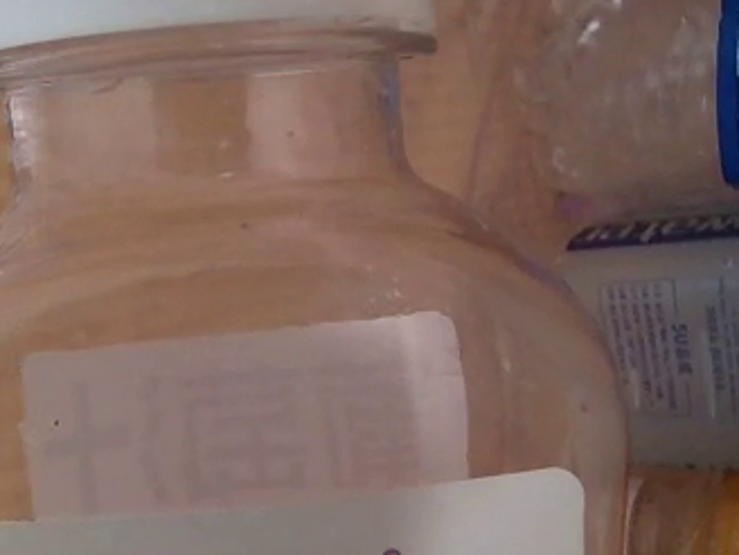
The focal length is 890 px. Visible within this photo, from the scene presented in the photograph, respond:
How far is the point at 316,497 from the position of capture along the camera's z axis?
6.5 cm

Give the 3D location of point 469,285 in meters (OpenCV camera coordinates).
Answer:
(0.008, 0.001, 0.072)

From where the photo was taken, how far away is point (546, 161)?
0.729 feet

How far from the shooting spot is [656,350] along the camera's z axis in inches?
8.25

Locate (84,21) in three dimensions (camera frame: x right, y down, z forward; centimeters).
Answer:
(-2.2, -2.0, 6.9)

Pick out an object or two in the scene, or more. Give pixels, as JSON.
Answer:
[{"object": "clear bottle", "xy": [242, 389]}]

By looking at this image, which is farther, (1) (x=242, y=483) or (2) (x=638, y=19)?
(2) (x=638, y=19)

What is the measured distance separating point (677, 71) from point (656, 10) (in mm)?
14

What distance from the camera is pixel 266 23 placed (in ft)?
0.235

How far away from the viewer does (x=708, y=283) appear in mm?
201

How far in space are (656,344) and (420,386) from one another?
0.507 ft

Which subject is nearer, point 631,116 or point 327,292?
point 327,292

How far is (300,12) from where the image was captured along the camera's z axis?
0.238 ft

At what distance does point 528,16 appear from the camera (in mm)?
216

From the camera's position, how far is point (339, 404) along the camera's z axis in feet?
0.215

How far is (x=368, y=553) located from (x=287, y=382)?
0.047 ft

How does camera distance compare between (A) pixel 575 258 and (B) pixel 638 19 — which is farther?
(A) pixel 575 258
